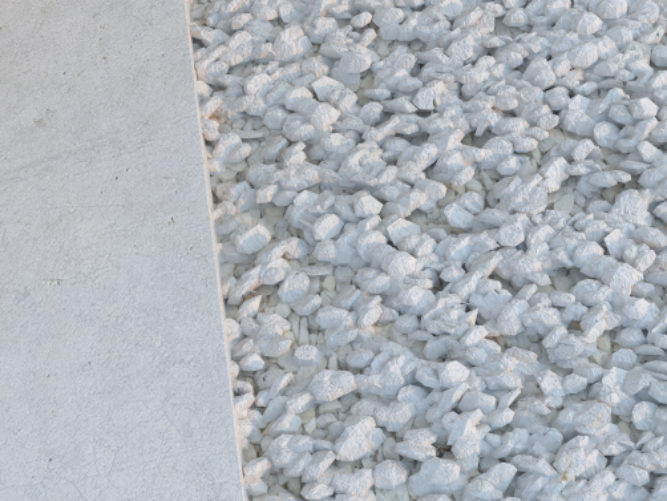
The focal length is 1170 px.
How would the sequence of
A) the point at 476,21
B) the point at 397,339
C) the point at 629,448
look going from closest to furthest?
the point at 629,448 → the point at 397,339 → the point at 476,21

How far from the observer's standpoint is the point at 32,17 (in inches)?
86.6

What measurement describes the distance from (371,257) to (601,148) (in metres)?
0.44

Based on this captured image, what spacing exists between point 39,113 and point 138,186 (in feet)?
0.84

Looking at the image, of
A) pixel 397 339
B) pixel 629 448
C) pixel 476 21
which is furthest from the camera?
pixel 476 21

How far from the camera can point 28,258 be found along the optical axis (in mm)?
1903

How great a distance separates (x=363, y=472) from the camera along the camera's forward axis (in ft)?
5.46

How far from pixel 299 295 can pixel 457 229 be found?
280mm

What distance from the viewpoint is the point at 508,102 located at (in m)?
1.99

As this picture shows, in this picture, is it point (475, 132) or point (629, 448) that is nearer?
point (629, 448)

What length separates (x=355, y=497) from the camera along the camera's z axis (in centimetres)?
165

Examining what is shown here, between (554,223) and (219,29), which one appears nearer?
(554,223)

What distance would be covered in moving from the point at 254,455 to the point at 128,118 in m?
0.66

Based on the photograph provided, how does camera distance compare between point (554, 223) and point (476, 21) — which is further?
point (476, 21)

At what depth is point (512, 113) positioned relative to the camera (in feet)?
6.65

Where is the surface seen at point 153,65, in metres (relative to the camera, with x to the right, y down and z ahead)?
(-0.32, -0.32, 2.10)

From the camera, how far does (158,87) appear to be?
2074mm

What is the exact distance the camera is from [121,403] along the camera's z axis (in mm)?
1738

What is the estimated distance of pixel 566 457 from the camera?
5.31ft

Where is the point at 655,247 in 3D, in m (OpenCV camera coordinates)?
(0.51, 0.00, 1.84)

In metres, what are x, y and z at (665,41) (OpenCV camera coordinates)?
(0.58, -0.36, 2.08)

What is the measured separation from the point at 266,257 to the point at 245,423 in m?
0.29

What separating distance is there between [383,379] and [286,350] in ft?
0.52
